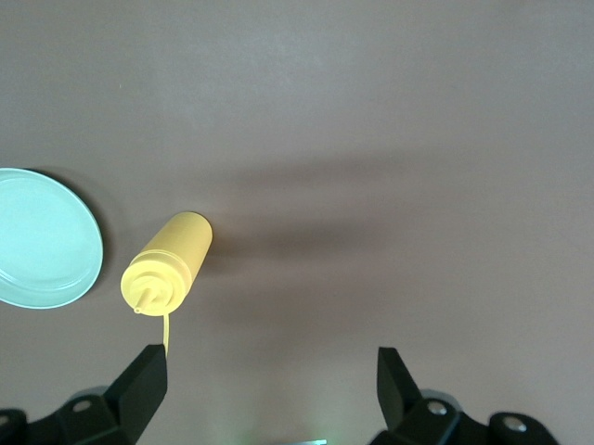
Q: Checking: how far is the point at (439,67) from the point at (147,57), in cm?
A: I get 35.9 cm.
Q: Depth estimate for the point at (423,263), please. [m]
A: About 0.528 m from the camera.
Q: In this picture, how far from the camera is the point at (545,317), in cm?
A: About 56.6 cm.
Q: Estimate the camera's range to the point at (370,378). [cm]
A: Its depth is about 59.3 cm.
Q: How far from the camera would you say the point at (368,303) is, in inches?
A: I'd estimate 21.5 in.
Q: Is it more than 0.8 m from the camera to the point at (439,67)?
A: no
